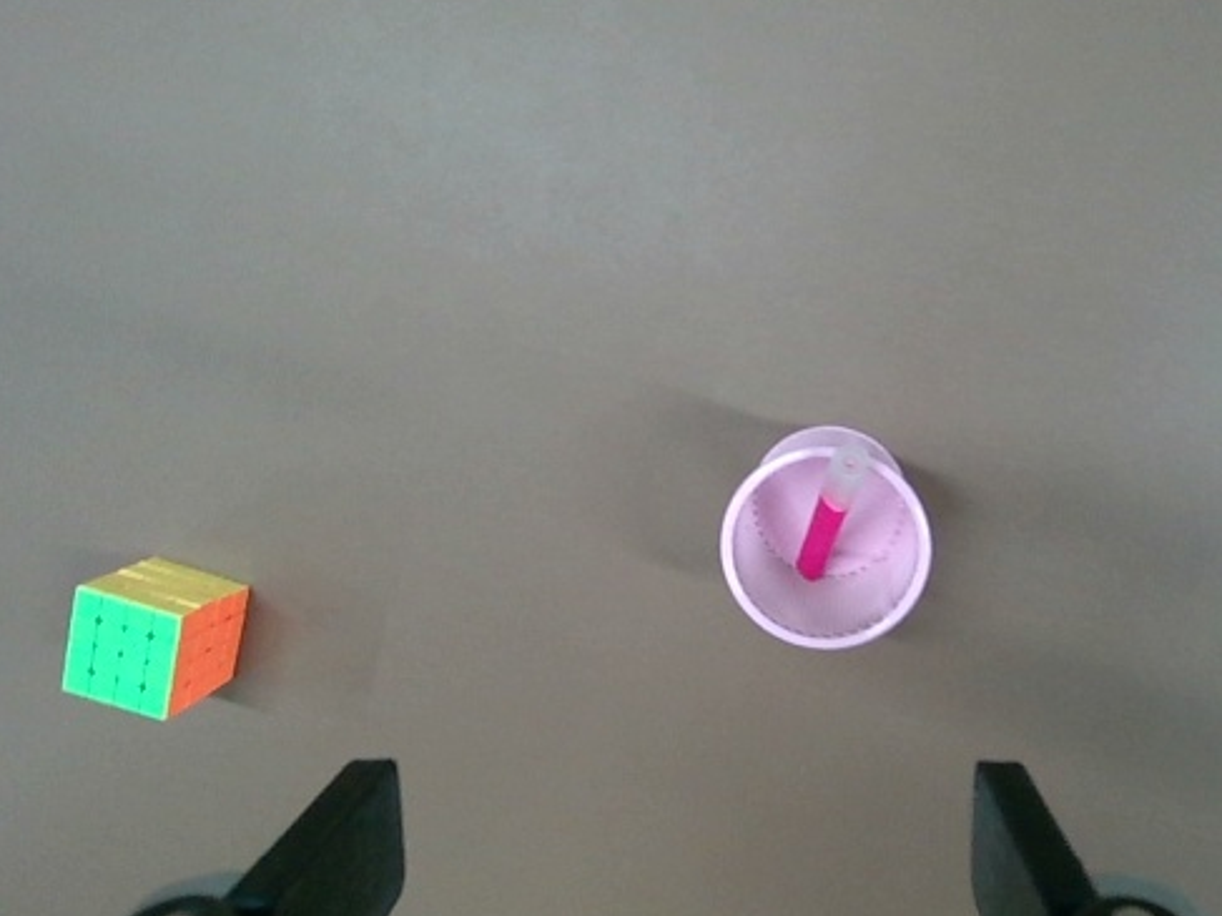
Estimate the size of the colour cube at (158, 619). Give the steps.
True size ~ 8.1 cm
Edge pixels: (131, 711), (175, 564)
Size in the image = sqrt((175 - 131)**2 + (711 - 564)**2) = 153 px
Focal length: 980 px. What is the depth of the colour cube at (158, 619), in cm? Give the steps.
Depth = focal length * true size / size in the image = 980 * 8.1 / 153 = 51.9 cm
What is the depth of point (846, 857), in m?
0.54
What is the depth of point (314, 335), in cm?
52.6
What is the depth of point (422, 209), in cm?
51.0
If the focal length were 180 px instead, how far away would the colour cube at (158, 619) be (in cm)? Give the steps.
Depth = focal length * true size / size in the image = 180 * 8.1 / 153 = 9.5 cm
